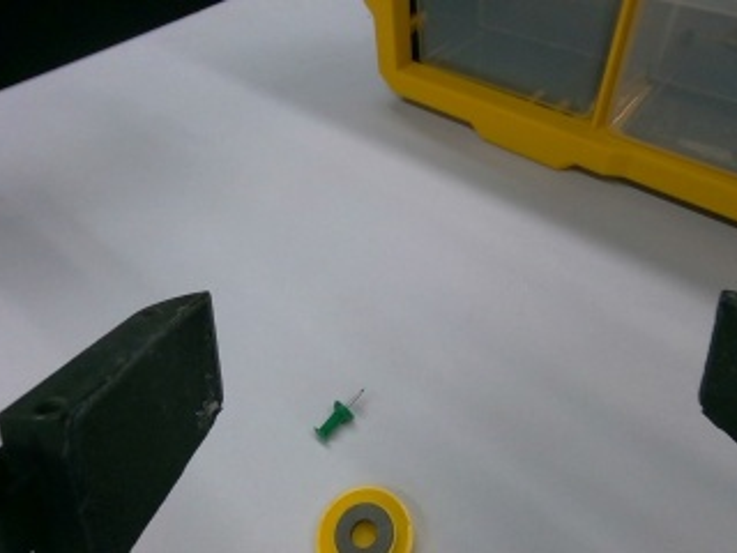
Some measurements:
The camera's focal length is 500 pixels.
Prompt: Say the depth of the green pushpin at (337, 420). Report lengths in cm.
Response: Roughly 17.9 cm

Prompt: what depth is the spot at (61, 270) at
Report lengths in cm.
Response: Roughly 25.1 cm

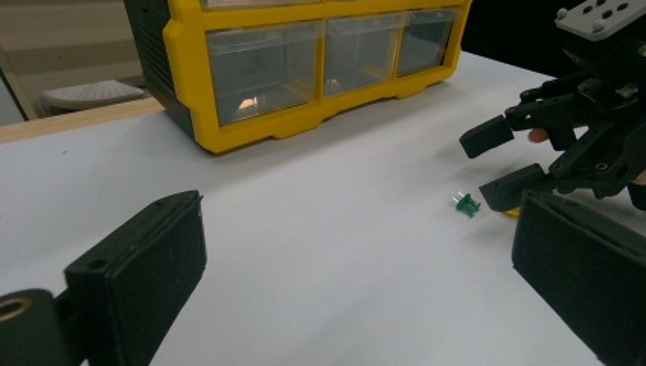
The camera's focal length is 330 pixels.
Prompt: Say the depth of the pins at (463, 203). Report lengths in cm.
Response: Roughly 26.1 cm

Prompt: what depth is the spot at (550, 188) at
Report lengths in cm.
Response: Roughly 21.7 cm

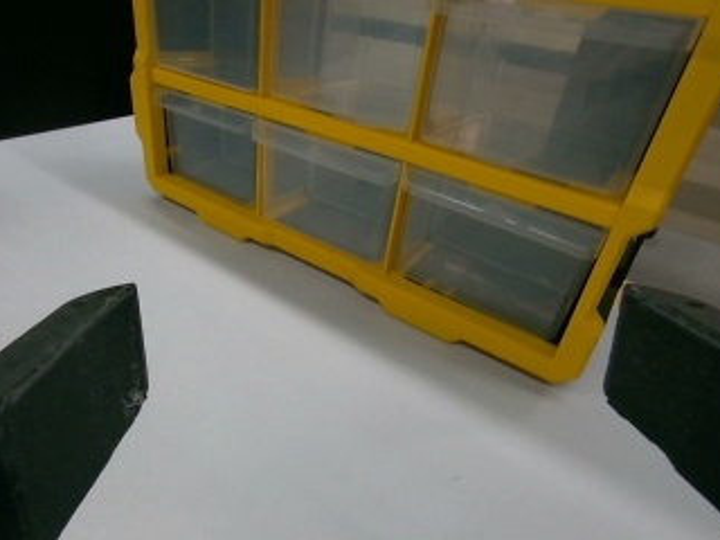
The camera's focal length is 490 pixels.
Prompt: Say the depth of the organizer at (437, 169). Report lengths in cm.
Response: Roughly 29.1 cm

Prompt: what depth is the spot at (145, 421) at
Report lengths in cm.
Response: Roughly 24.3 cm

